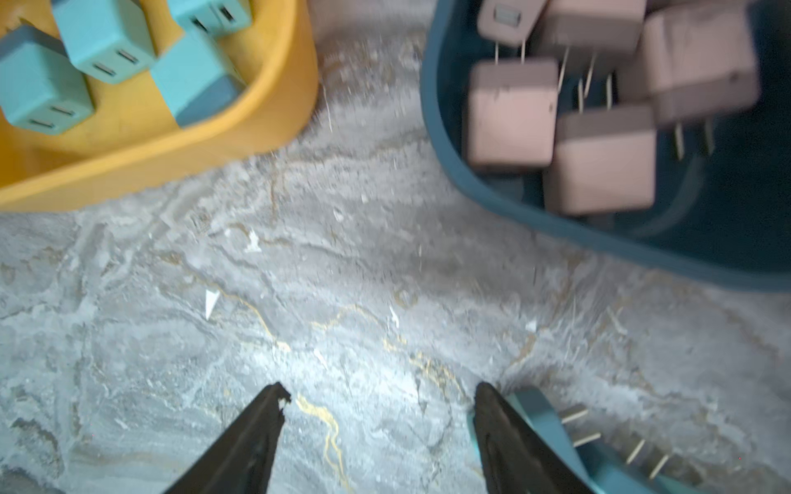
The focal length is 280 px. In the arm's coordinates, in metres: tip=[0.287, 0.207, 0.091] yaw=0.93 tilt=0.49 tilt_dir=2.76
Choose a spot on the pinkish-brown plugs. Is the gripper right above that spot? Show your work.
Pinkish-brown plugs: pixel (509, 112)
Going straight down, the gripper lands at: (401, 333)
Gap right in the image: about 0.055 m
Gap up in the image: about 0.112 m
Image right, in the arm's axes = (cos(yaw), sin(yaw)) = (cos(0.93), sin(0.93)) = (0.598, 0.802)
Image up, in the arm's axes = (-sin(yaw), cos(yaw)) = (-0.802, 0.598)
Move = gap right * image right + gap up * image up = 0.055 * (0.598, 0.802) + 0.112 * (-0.802, 0.598) = (-0.057, 0.111) m
New position = tip + move = (0.287, 0.207) + (-0.057, 0.111) = (0.230, 0.318) m
Distance to move = sqrt((-0.057)^2 + 0.111^2) = 0.125 m
Lined up (within 0.02 m)? 0.125 >= 0.02, so no
